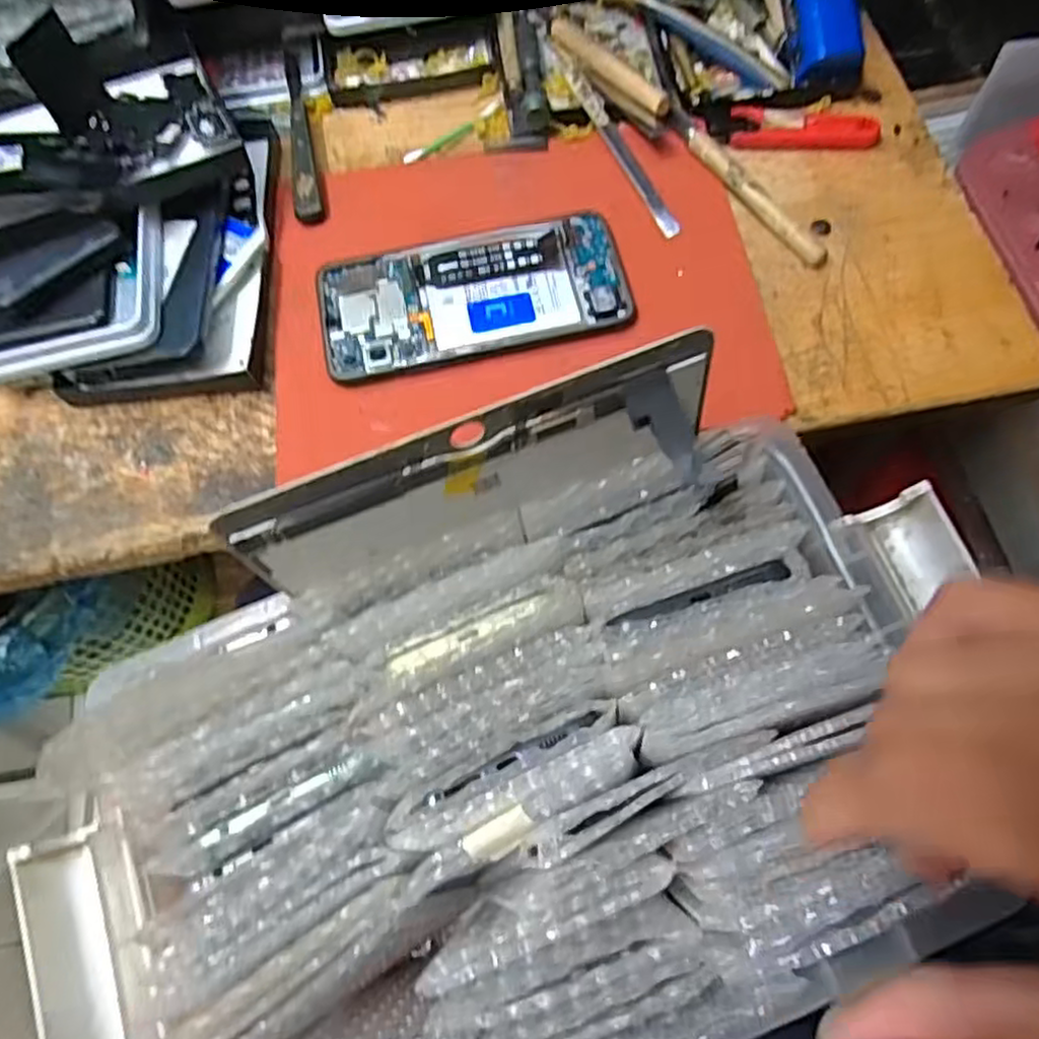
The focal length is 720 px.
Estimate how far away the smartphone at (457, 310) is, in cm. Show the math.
Edge pixels: (322, 328), (622, 264)
Physical size across the line of sight ≈ 16.0 cm
Apparent size = √((622 − 322)² + (328 − 264)²) = 307 px
Depth = focal length × physical size ÷ apparent size = 720 × 16.0 ÷ 307 = 37.5 cm
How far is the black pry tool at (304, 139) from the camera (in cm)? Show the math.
Edge pixels: (290, 48), (312, 225)
Physical size across the line of sight ≈ 10.5 cm
Apparent size = √((312 − 290)² + (225 − 48)²) = 178 px
Depth = focal length × physical size ÷ apparent size = 720 × 10.5 ÷ 178 = 42.5 cm
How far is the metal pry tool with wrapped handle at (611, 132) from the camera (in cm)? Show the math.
Edge pixels: (557, 47), (675, 237)
Physical size across the line of sight ≈ 12.8 cm
Apparent size = √((675 − 557)² + (237 − 47)²) = 224 px
Depth = focal length × physical size ÷ apparent size = 720 × 12.8 ÷ 224 = 41.1 cm
